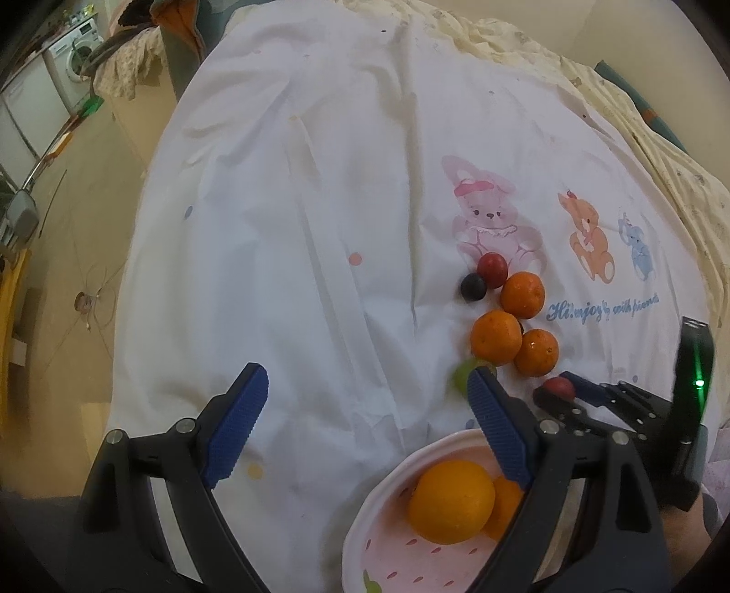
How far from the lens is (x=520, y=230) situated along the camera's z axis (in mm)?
269

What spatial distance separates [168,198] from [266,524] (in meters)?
0.260

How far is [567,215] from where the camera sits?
0.291 metres

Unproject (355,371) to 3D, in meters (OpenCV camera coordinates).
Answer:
(-0.008, 0.053, 0.187)

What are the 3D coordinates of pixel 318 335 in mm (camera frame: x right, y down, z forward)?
(-33, 29, 188)

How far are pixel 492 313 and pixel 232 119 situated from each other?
30.5 cm

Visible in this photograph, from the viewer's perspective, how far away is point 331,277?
0.669 feet

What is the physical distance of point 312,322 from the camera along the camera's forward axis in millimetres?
190

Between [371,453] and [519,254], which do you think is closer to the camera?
[371,453]

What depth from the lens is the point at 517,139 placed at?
0.329 meters

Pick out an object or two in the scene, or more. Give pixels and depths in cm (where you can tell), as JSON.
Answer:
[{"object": "plate", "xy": [411, 461], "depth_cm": 16.0}, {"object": "oranges", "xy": [452, 502], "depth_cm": 12.8}, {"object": "tan floor", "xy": [82, 256]}, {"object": "cream blanket", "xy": [639, 137]}, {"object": "washing machine", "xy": [80, 57]}]

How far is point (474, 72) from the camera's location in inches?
15.63

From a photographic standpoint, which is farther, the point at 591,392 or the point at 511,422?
the point at 591,392

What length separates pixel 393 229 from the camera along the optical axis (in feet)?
0.761

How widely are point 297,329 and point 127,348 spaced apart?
139 mm

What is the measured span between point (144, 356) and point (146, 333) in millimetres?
17

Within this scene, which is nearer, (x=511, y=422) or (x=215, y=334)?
(x=511, y=422)

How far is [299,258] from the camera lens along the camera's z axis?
20.2 cm
